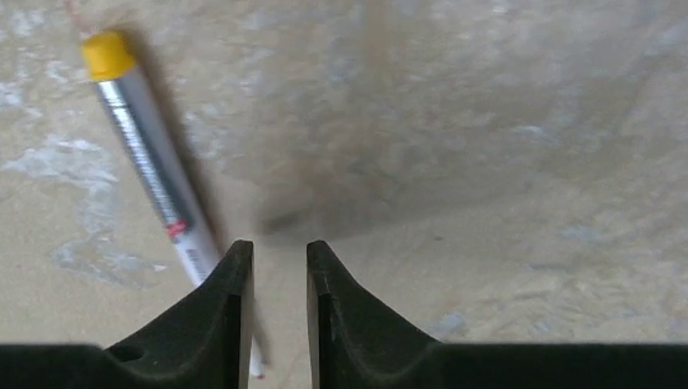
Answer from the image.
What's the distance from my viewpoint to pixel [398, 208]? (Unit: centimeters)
14.8 cm
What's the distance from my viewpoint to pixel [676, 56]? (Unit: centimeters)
12.0 cm
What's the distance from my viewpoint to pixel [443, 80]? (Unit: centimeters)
12.4 cm
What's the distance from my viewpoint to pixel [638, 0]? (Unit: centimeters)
11.2 cm
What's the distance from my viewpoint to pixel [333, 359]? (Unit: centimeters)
8.6 cm
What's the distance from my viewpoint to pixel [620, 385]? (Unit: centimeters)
3.5 cm
